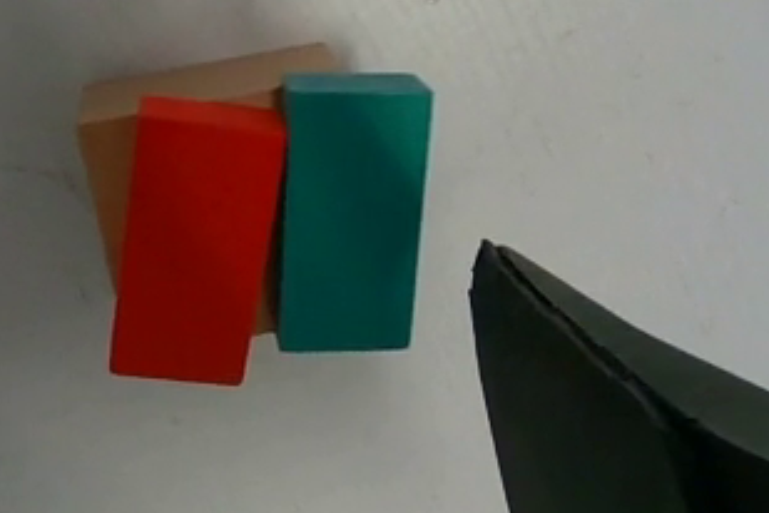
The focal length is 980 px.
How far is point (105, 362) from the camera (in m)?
0.218
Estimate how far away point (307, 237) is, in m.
0.172
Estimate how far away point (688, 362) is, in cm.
9.9
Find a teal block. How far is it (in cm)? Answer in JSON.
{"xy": [349, 212], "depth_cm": 17.1}
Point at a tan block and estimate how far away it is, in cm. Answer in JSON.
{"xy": [177, 80], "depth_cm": 18.8}
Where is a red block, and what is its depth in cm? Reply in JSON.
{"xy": [200, 240], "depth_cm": 17.1}
